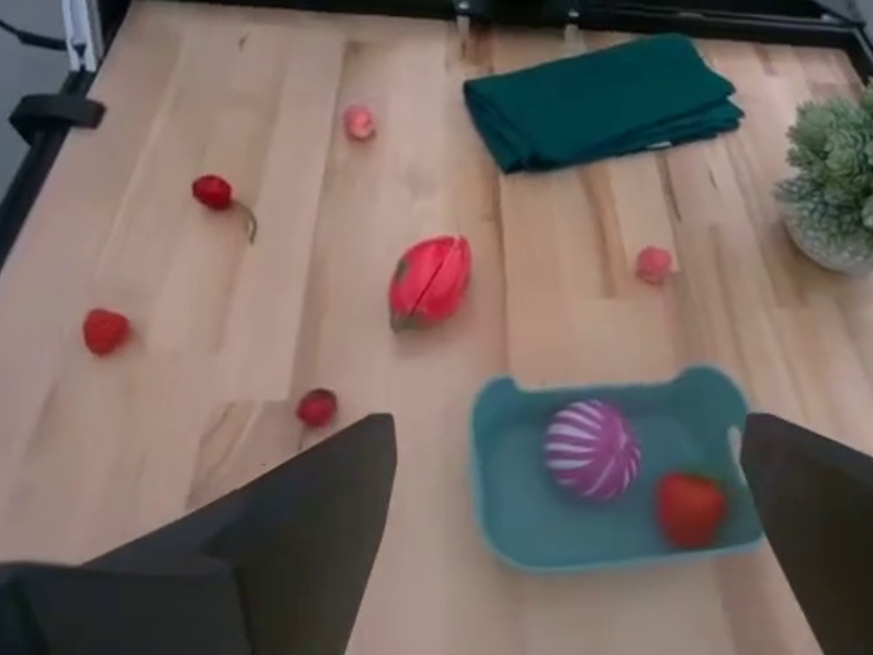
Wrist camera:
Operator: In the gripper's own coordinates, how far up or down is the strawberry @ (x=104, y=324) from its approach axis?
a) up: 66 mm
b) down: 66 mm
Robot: b
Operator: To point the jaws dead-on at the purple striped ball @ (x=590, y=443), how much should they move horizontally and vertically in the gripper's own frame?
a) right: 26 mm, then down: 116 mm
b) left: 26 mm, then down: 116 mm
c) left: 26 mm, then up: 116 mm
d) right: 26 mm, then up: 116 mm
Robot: a
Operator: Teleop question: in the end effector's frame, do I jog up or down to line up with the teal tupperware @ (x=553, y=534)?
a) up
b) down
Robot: b
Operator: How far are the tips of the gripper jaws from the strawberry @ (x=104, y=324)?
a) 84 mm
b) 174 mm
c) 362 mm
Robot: c
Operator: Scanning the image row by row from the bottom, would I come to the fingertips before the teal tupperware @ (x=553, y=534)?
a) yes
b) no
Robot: b
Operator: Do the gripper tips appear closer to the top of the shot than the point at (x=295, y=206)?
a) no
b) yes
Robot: a
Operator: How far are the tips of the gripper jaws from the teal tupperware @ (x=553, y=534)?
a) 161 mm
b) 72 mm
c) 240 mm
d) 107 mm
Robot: c
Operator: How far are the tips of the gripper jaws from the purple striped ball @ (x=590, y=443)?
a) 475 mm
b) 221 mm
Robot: b
